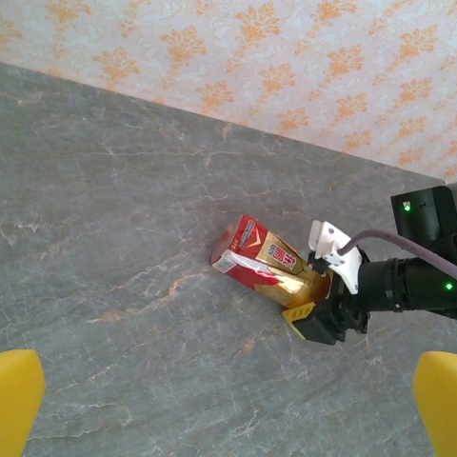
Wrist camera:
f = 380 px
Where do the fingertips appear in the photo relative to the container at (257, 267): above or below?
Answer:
below
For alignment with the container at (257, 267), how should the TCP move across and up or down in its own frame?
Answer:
right 3.4 cm; down 15.5 cm
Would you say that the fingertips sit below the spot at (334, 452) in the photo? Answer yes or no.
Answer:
no
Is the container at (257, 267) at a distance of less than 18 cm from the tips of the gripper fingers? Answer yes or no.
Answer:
no
